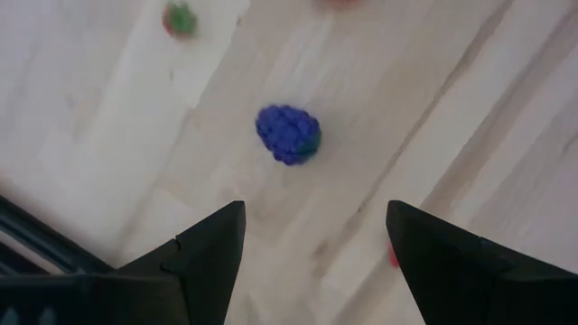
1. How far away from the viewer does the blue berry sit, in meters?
approx. 0.239 meters
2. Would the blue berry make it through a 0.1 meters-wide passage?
yep
